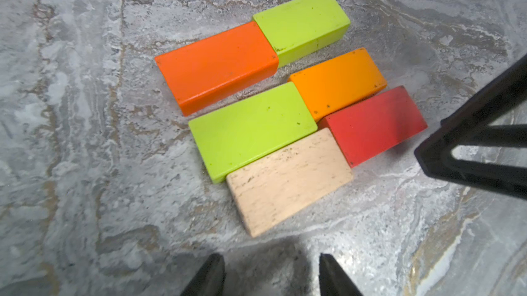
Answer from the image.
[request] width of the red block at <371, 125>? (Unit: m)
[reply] 0.027m
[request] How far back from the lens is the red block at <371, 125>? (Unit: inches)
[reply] 4.3in
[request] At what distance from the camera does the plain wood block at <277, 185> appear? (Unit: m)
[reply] 0.094m
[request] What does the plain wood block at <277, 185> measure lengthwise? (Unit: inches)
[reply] 2.2in
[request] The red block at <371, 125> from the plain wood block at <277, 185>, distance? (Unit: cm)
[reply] 5.9cm
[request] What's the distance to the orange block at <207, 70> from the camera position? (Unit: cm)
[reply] 10.3cm
